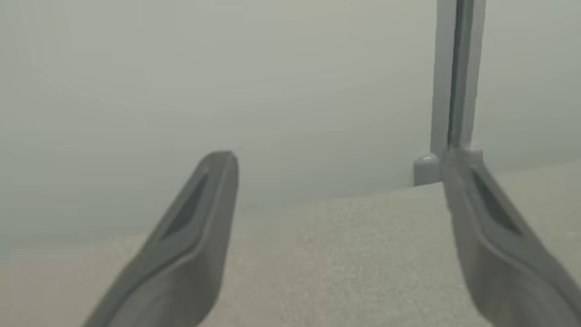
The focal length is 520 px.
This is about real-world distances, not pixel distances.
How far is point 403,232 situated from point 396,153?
14.14 inches

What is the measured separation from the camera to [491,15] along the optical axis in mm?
660

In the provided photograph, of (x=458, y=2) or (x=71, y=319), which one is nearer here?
(x=71, y=319)

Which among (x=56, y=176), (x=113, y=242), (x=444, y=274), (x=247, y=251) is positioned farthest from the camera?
(x=56, y=176)

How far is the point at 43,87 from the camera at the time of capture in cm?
59.6

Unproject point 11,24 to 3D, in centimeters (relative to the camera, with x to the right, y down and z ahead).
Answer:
(-29.0, -14.5, 56.0)

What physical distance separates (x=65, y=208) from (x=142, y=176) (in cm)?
9.9

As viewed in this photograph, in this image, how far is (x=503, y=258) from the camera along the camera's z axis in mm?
76

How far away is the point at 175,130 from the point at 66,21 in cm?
16.8

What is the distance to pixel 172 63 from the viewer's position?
610 mm

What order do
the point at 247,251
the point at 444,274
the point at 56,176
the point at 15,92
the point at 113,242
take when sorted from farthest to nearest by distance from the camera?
1. the point at 56,176
2. the point at 15,92
3. the point at 113,242
4. the point at 247,251
5. the point at 444,274

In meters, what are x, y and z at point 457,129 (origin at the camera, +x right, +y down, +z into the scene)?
(0.246, -0.051, 0.742)

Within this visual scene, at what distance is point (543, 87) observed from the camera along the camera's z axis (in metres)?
0.722

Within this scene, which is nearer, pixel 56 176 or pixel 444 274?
pixel 444 274

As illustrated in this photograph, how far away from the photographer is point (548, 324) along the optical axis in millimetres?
67

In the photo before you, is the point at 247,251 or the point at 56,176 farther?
the point at 56,176

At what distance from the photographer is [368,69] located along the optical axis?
0.659m

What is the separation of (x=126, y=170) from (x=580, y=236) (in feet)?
1.680

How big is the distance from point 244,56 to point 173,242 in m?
0.558

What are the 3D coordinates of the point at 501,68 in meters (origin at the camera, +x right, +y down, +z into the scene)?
(0.298, -0.135, 0.699)

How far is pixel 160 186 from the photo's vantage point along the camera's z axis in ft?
2.226

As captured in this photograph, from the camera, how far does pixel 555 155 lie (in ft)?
2.569

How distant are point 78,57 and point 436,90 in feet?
1.455
